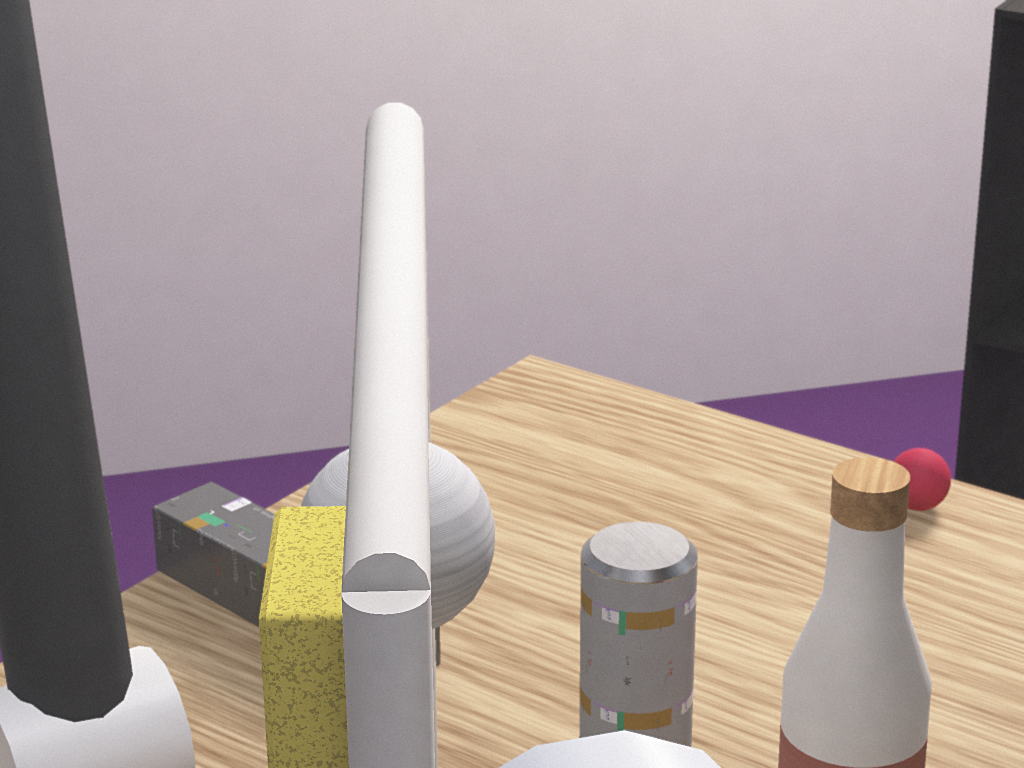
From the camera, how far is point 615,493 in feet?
4.53

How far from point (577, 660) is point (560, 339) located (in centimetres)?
222.1

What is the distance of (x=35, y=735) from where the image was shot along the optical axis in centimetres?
92.2

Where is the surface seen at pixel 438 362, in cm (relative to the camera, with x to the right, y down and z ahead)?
(-10.8, -3.1, 338.5)

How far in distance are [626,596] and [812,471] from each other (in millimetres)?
399

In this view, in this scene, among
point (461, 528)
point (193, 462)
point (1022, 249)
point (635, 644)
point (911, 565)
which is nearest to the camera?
point (461, 528)

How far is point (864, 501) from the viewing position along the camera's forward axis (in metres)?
0.89

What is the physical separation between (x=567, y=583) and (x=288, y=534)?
66.6 centimetres

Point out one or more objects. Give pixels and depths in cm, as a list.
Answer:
- bottle (859,638): 91.1 cm

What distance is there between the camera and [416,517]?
0.60m

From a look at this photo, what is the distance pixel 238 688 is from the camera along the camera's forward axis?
1.19 meters

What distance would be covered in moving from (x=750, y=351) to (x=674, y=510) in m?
2.17

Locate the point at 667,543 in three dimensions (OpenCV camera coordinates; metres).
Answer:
(0.071, 0.072, 1.051)

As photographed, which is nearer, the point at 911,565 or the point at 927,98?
the point at 911,565

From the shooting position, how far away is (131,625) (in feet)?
4.09

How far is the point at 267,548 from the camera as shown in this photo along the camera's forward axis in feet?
4.06

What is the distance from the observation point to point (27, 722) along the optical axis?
0.93m

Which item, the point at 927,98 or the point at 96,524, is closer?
the point at 96,524
